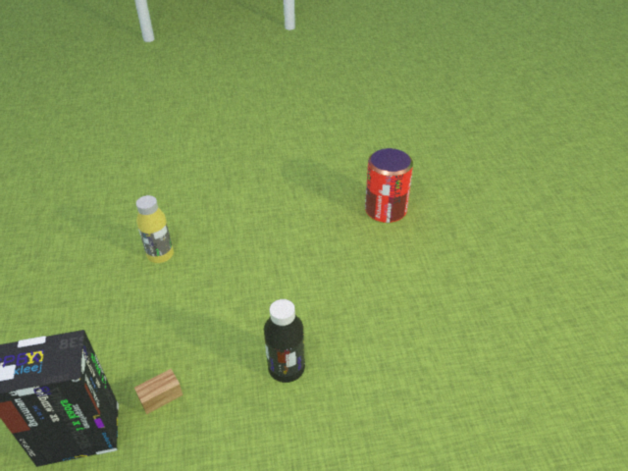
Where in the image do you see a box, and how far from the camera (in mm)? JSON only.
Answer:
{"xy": [57, 398], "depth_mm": 614}

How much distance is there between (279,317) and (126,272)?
13.60 inches

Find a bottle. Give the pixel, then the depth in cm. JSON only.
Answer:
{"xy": [285, 342], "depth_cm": 71.6}

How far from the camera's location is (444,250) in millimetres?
954

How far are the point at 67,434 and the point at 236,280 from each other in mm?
335

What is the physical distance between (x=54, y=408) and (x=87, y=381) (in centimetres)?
4.6

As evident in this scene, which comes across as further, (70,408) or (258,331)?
(258,331)

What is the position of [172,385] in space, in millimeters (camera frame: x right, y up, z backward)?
(-182, -192, -743)

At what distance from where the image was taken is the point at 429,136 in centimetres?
119.7

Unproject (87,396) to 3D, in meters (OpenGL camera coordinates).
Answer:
(-0.243, -0.174, -0.624)

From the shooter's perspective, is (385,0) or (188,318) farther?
(385,0)

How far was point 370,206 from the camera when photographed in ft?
3.264

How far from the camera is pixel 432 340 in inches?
32.41

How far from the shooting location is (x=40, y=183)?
3.593 feet

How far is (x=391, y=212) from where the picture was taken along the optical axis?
38.72 inches

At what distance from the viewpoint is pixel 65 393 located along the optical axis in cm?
61.2

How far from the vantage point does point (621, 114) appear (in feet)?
4.110

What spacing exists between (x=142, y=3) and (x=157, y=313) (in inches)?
37.41

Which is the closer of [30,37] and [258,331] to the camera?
[258,331]
